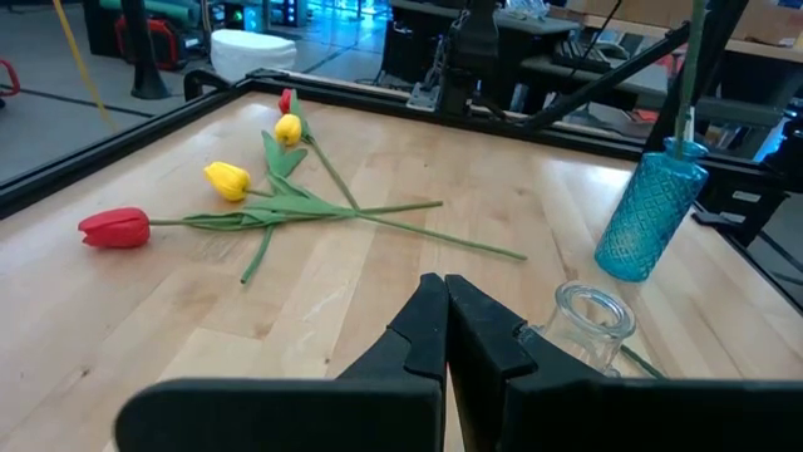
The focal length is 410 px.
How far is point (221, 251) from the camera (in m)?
0.34
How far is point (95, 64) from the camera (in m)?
3.54
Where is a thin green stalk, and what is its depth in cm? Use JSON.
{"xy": [269, 230], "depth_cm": 37.8}
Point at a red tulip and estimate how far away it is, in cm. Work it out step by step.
Location: (116, 227)
Edges: (111, 210), (116, 246)
Size in the image = sqrt((116 - 111)**2 + (246 - 210)**2) = 36 px
Physical size ~ 2.9 cm
Distance = focal length * physical size / size in the image = 410 * 2.9 / 36 = 33.0 cm
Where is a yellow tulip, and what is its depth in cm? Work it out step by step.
Location: (230, 177)
Edges: (205, 174), (246, 188)
Size in the image = sqrt((246 - 205)**2 + (188 - 174)**2) = 43 px
Physical size ~ 4.1 cm
Distance = focal length * physical size / size in the image = 410 * 4.1 / 43 = 39.1 cm
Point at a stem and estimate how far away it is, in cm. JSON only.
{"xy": [405, 226], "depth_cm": 41.7}
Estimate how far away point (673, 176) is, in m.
0.35
